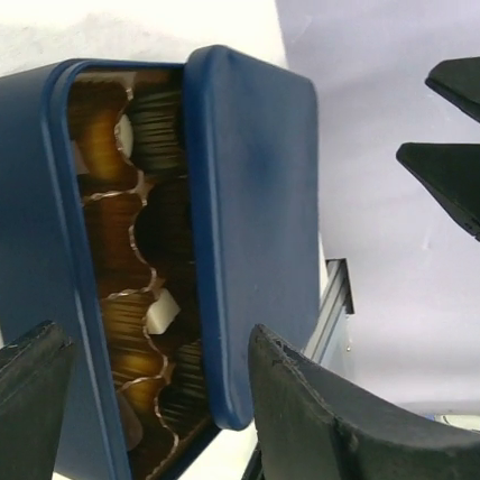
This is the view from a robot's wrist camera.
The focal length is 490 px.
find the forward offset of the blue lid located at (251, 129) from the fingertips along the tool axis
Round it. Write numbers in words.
thirteen centimetres
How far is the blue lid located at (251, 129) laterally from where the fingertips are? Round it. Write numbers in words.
four centimetres right
